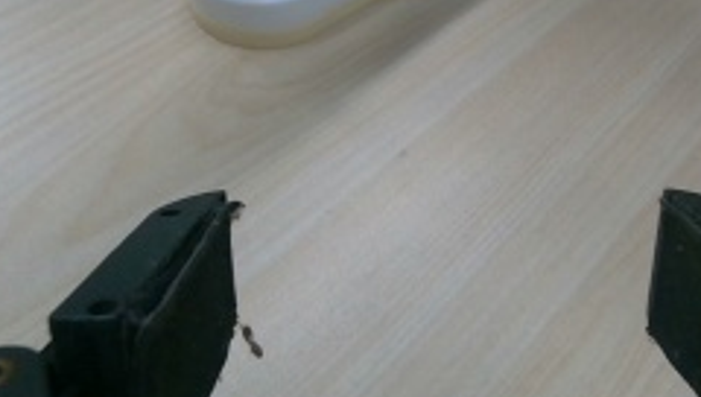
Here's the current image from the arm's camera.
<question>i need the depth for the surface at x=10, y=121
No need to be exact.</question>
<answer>24 centimetres</answer>
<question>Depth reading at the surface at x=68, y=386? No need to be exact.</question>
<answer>7 centimetres</answer>
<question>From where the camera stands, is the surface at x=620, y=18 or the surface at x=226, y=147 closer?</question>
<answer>The surface at x=226, y=147</answer>
